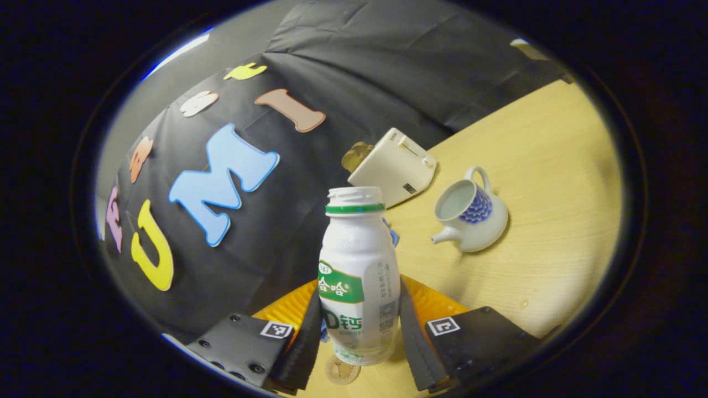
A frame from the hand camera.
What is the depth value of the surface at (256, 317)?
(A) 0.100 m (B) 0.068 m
B
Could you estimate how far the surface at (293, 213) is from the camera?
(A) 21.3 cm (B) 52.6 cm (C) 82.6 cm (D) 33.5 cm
B
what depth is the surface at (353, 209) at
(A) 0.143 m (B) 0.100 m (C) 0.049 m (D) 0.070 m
B
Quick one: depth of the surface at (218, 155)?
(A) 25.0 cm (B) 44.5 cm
B
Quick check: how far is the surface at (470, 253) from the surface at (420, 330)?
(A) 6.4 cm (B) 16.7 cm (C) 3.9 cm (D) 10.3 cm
B
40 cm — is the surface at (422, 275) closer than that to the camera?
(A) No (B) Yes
B
